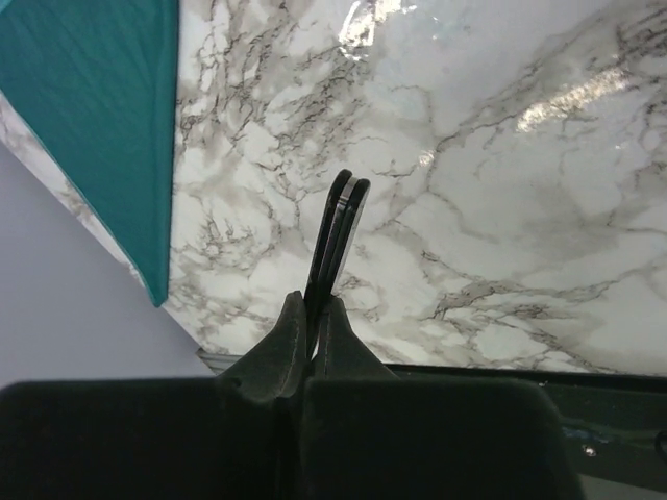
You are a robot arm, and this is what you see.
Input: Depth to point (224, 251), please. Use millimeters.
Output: 473 millimeters
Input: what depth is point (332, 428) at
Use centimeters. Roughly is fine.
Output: 3 centimeters
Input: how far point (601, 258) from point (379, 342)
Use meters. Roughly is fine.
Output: 0.24 meters
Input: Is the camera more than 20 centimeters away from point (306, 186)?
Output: yes
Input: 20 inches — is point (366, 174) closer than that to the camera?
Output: yes
